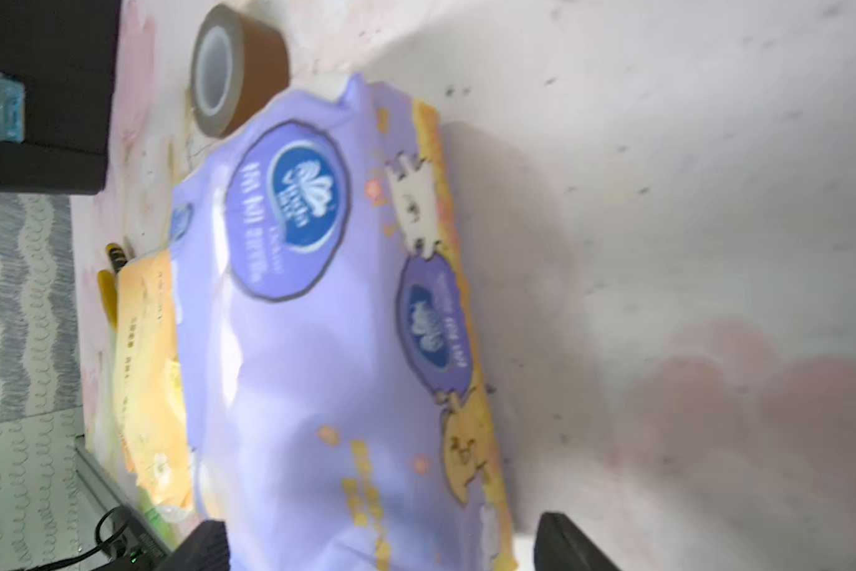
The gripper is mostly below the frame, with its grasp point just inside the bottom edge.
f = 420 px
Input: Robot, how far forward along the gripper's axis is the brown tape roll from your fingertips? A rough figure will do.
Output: 15 centimeters
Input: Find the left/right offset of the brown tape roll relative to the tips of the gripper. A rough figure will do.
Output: 6 centimeters left
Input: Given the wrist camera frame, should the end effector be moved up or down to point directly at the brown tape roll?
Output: up
